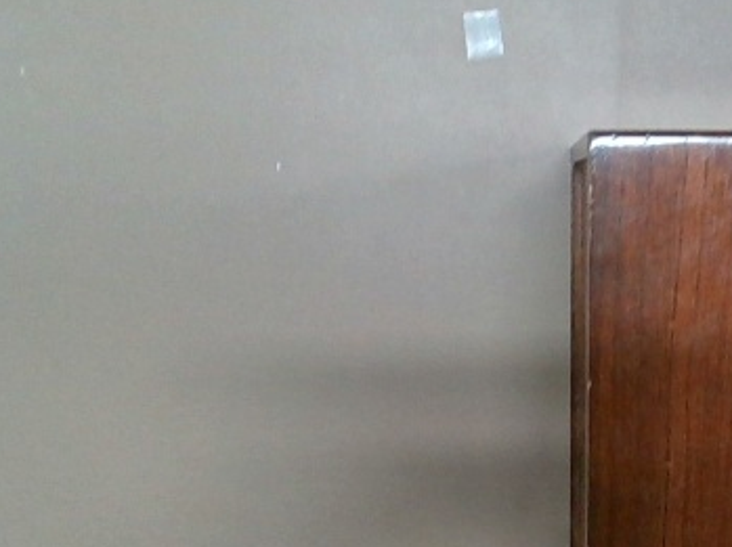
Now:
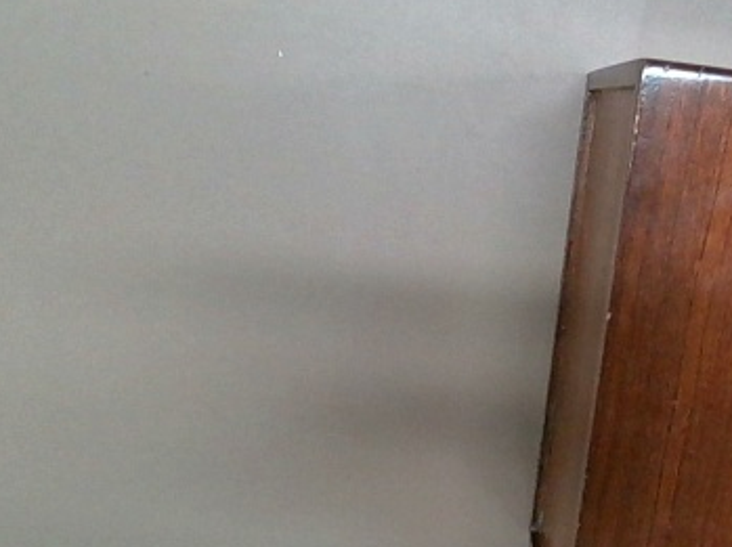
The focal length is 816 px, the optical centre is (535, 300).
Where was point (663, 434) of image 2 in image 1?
[661, 498]
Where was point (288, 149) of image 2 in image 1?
[294, 254]
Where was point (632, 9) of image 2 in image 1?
[606, 81]
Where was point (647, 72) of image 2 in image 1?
[595, 143]
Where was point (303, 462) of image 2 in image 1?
out of view
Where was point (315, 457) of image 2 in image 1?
out of view
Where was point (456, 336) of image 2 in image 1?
[473, 416]
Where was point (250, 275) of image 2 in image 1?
[270, 378]
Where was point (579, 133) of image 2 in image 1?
[570, 205]
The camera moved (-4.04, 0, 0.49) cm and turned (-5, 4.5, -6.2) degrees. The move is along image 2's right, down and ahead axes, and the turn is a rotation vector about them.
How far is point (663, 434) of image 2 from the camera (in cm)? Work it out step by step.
Same point in image 1: (661, 498)
Lens distortion: small
With the camera's turn undone = (661, 498) rotated by (5, -4.5, 6.2) degrees = (577, 431)
Disparity in x = 577 - 663 = -86 px
Pixels from centre = 577 - 535 = 42 px
Depth = (focal length * move right - pixels from centre * move ahead) / disparity = (816 * (-4.04) - 42 * 0.49) / (-86) = (-3296.64 - 20.58) / (-86) = -3317.22 / (-86) = 38.6 cm
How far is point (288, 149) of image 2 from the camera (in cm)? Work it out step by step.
Same point in image 1: (294, 254)
Lens distortion: small
With the camera's turn undone = (294, 254) rotated by (5, -4.5, 6.2) degrees = (230, 150)
Disparity in x = 230 - 288 = -58 px
Pixels from centre = 230 - 535 = -305 px
Depth = (focal length * move right - pixels from centre * move ahead) / disparity = (816 * (-4.04) - (-305) * 0.49) / (-58) = (-3296.64 - (-149.45)) / (-58) = -3147.19 / (-58) = 54.3 cm
